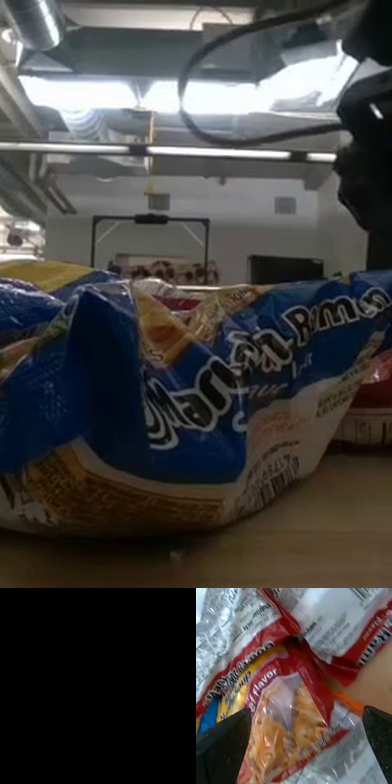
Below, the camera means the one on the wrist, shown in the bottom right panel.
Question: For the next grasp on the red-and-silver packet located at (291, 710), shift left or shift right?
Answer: Left

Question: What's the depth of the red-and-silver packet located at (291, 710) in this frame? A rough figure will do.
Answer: Approximately 12 cm

